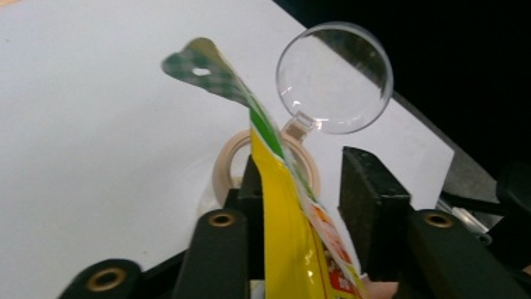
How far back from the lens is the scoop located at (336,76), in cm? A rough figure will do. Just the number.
21
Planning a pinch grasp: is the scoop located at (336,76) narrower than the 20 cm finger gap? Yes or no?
yes
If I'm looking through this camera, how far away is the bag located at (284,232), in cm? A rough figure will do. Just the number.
8
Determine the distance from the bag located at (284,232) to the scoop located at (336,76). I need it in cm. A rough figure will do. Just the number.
16
